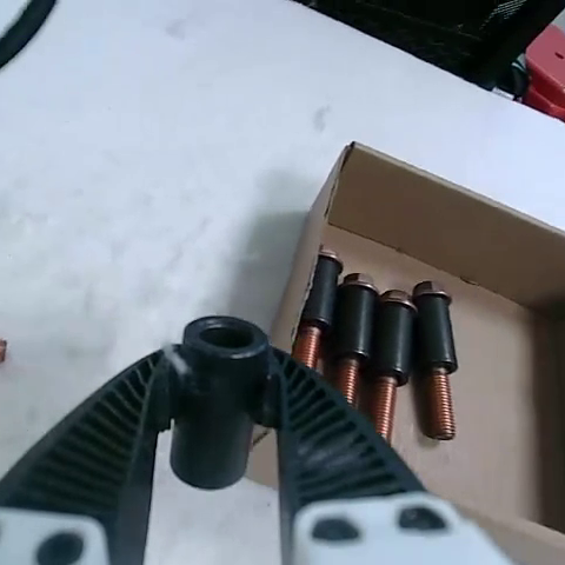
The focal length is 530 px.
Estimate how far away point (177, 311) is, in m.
0.23
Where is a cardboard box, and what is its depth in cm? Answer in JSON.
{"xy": [446, 217], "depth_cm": 25.7}
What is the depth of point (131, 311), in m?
0.23
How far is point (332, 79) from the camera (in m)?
0.36
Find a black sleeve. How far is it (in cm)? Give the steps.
Position in the image: (213, 427)
Edges: (221, 317), (226, 486)
Size in pixels = √((226 - 221)² + (486 - 317)²) = 169 px
Actual size ≈ 4.3 cm
Distance = focal length × actual size / size in pixels = 530 × 4.3 / 169 = 13.5 cm
